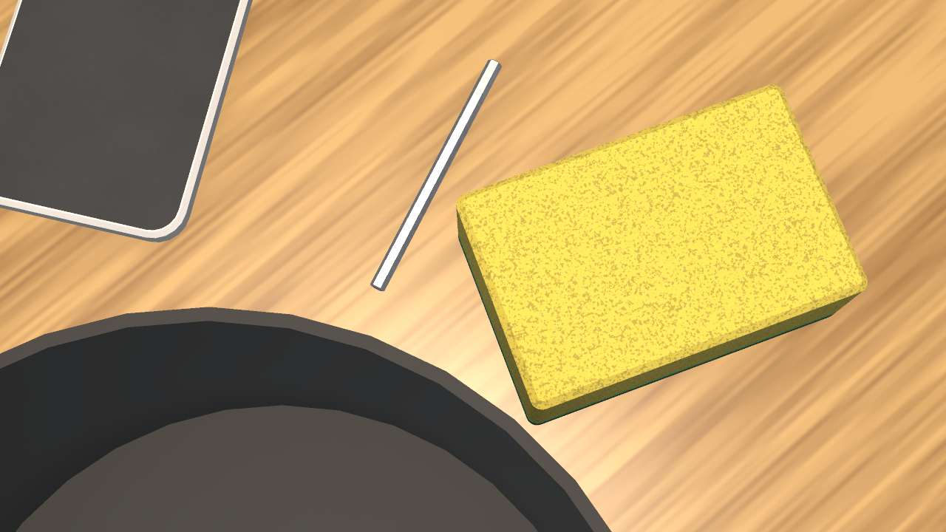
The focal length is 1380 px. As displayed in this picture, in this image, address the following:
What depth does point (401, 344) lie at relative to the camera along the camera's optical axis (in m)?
0.404

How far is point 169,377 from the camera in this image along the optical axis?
0.341 meters

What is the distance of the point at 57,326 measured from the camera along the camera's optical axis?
0.406 metres

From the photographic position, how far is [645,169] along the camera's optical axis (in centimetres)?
37.6

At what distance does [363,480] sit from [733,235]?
12.4 cm

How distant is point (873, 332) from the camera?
404mm

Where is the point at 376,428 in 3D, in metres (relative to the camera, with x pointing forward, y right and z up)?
(0.394, -0.028, -0.047)

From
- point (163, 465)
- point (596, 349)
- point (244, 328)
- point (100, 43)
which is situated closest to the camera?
point (244, 328)

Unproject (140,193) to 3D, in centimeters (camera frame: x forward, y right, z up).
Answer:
(40.6, -9.8, 2.1)

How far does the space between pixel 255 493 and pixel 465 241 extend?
3.66 inches

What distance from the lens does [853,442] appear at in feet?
1.300

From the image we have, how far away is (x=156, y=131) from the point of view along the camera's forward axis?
0.411 m

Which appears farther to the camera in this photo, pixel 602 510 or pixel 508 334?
pixel 602 510

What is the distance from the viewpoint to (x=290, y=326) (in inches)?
11.34

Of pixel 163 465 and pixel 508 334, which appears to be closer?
pixel 508 334

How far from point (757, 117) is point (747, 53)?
0.168ft

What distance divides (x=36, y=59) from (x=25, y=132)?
0.023 m
